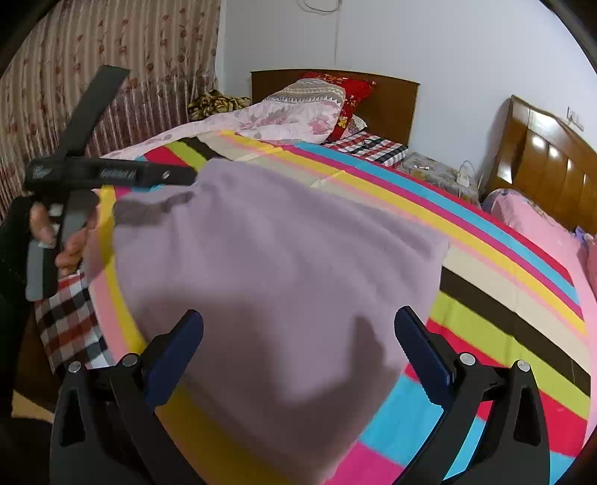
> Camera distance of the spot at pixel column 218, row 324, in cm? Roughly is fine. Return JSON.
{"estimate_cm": 13}
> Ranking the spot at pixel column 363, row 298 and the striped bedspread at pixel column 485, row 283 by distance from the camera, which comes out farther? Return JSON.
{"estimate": "striped bedspread at pixel column 485, row 283"}
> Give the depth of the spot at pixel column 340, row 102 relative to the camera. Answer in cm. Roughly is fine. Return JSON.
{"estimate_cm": 108}
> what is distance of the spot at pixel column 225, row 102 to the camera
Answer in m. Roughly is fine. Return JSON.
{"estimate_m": 1.65}
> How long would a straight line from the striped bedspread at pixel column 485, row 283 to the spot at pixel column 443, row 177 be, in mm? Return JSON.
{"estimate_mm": 1057}
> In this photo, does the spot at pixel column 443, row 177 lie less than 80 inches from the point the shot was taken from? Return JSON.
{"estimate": true}
